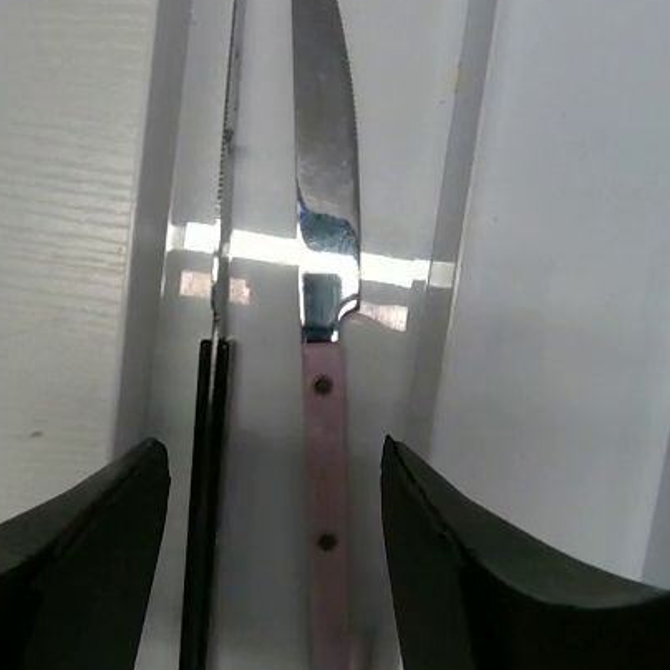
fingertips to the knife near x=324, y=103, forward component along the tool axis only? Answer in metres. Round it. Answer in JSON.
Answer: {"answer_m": 0.09}
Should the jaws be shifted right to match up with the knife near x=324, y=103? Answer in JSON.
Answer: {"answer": true}
